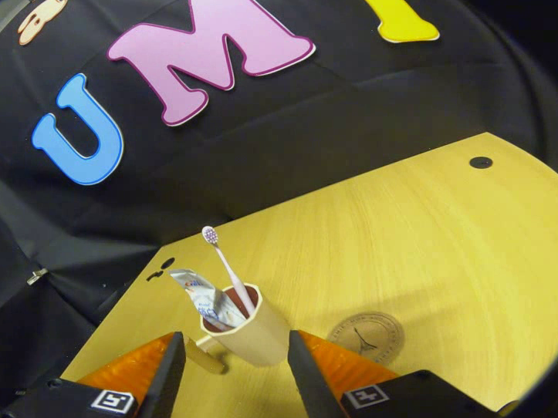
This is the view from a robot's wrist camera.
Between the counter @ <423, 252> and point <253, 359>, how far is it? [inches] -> 10.7 in.
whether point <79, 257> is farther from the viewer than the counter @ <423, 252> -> Yes.
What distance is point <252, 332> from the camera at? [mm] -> 209 mm.
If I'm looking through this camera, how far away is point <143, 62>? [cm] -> 38.6 cm.
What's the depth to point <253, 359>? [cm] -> 23.7 cm.
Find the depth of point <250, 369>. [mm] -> 259 mm.
